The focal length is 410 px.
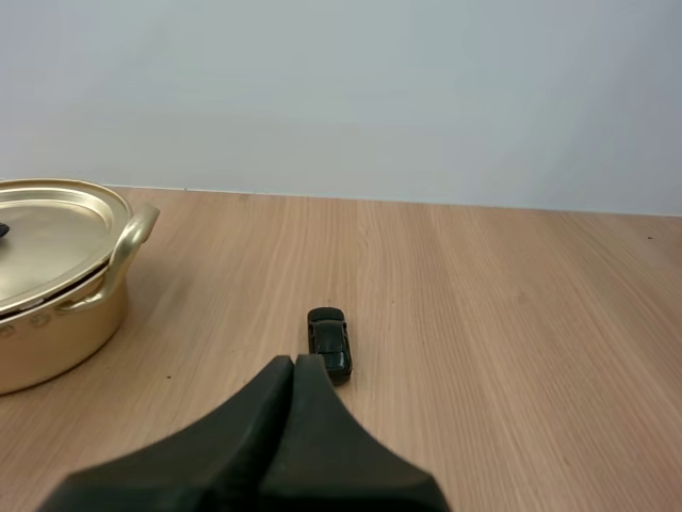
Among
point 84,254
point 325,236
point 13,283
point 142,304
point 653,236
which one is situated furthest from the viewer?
point 653,236

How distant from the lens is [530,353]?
30.1 cm

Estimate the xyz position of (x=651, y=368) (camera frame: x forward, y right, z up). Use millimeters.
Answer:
(295, 223, -78)

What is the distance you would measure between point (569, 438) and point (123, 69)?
1.626ft

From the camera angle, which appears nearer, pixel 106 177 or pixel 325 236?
pixel 325 236

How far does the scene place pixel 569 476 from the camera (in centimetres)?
22.7

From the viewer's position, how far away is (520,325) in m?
0.325

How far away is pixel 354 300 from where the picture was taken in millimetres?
340

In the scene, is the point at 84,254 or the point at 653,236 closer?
the point at 84,254

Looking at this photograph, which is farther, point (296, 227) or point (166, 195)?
point (166, 195)

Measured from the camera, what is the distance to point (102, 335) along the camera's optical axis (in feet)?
0.899

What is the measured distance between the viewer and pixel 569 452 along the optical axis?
23.8 cm

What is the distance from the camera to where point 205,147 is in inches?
18.05

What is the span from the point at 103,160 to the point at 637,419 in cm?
55.1

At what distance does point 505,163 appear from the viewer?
1.515ft

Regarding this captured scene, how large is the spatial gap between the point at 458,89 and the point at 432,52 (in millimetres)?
45

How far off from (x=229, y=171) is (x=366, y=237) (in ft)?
0.592

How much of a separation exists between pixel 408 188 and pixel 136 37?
1.040ft

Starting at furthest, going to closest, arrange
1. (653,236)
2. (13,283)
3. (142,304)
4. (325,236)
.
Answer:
(653,236) → (325,236) → (142,304) → (13,283)

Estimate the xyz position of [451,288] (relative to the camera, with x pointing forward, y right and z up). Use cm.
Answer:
(36.1, 9.4, -2.5)

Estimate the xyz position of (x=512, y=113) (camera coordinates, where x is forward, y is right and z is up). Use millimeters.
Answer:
(429, 176, 153)

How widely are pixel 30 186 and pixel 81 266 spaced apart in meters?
0.125

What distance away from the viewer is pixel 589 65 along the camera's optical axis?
0.401 meters
